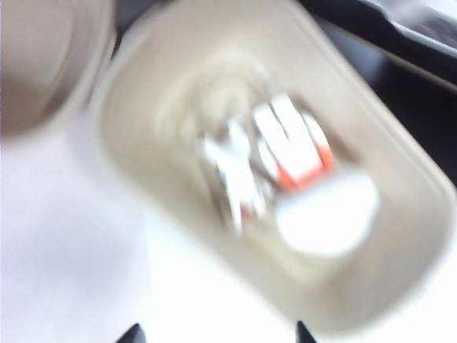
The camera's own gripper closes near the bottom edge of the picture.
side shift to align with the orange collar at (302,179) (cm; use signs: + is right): 3
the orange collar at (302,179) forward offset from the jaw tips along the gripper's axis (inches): 4
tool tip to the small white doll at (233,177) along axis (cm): 11
